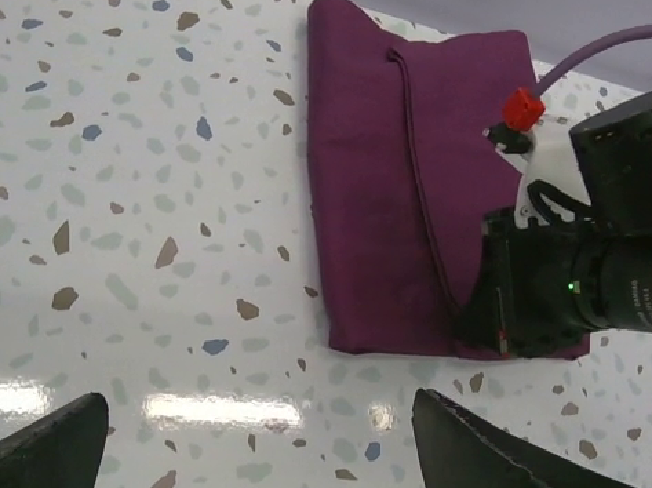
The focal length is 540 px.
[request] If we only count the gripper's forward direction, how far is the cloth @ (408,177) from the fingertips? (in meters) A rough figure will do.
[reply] Along the tool axis, the cloth @ (408,177) sits beyond the tool tip by 0.31 meters.
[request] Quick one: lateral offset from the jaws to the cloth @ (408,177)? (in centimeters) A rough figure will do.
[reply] Seen from the wrist camera, the cloth @ (408,177) is offset from the fingertips by 11 centimeters right.
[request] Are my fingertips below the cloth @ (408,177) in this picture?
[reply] Yes.
